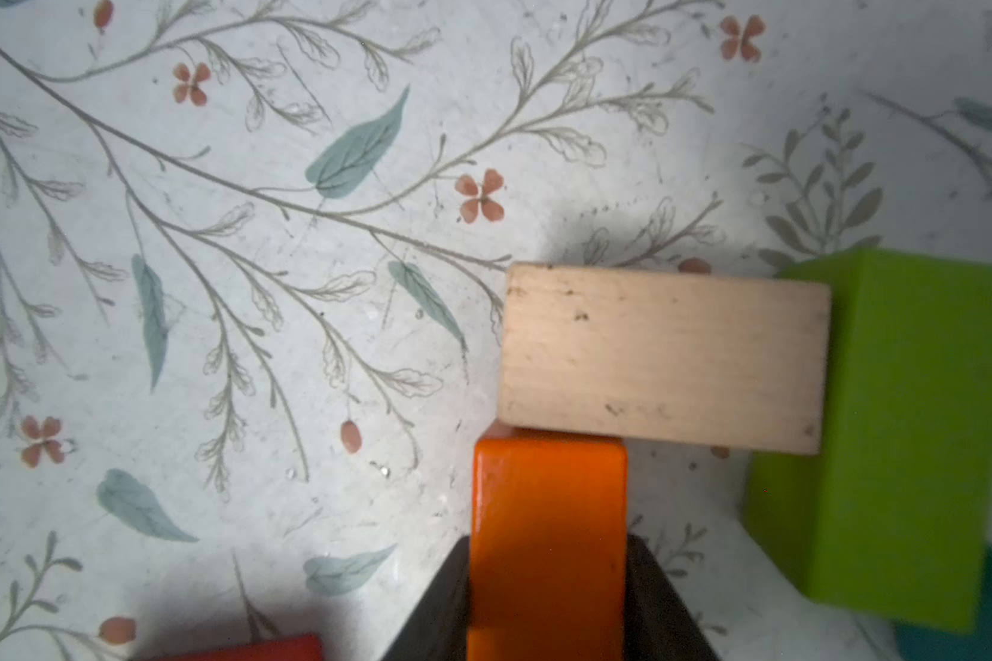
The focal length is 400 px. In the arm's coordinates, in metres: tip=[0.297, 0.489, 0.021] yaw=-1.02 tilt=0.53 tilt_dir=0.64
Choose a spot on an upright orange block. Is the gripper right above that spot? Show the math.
Upright orange block: pixel (548, 540)
Spot straight below the gripper: (555, 561)
Offset right in the image ≈ -0.001 m
Offset up in the image ≈ 0.012 m
Image right, in the arm's axes = (cos(yaw), sin(yaw)) = (cos(-1.02), sin(-1.02)) = (0.523, -0.852)
Image up, in the arm's axes = (-sin(yaw), cos(yaw)) = (0.852, 0.523)
Move = offset right * image right + offset up * image up = -0.001 * (0.523, -0.852) + 0.012 * (0.852, 0.523) = (0.010, 0.007) m
Goal = tip + move = (0.297, 0.489) + (0.010, 0.007) = (0.307, 0.496) m
Distance to move = sqrt(0.010^2 + 0.007^2) = 0.012 m
Lined up (within 0.02 m)? 0.012 < 0.02, so yes
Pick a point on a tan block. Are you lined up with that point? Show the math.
Tan block: pixel (662, 355)
Spot straight below the gripper: (555, 561)
Offset right in the image ≈ 0.021 m
Offset up in the image ≈ 0.045 m
Image right, in the arm's axes = (cos(yaw), sin(yaw)) = (cos(-1.02), sin(-1.02)) = (0.523, -0.852)
Image up, in the arm's axes = (-sin(yaw), cos(yaw)) = (0.852, 0.523)
Move = offset right * image right + offset up * image up = 0.021 * (0.523, -0.852) + 0.045 * (0.852, 0.523) = (0.049, 0.006) m
Goal = tip + move = (0.297, 0.489) + (0.049, 0.006) = (0.346, 0.495) m
Distance to move = sqrt(0.049^2 + 0.006^2) = 0.049 m
Lined up (within 0.02 m)? 0.049 >= 0.02, so no
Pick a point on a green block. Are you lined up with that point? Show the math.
Green block: pixel (886, 432)
Spot straight below the gripper: (555, 561)
Offset right in the image ≈ 0.060 m
Offset up in the image ≈ 0.032 m
Image right, in the arm's axes = (cos(yaw), sin(yaw)) = (cos(-1.02), sin(-1.02)) = (0.523, -0.852)
Image up, in the arm's axes = (-sin(yaw), cos(yaw)) = (0.852, 0.523)
Move = offset right * image right + offset up * image up = 0.060 * (0.523, -0.852) + 0.032 * (0.852, 0.523) = (0.059, -0.034) m
Goal = tip + move = (0.297, 0.489) + (0.059, -0.034) = (0.356, 0.455) m
Distance to move = sqrt(0.059^2 + (-0.034)^2) = 0.068 m
Lined up (within 0.02 m)? 0.068 >= 0.02, so no
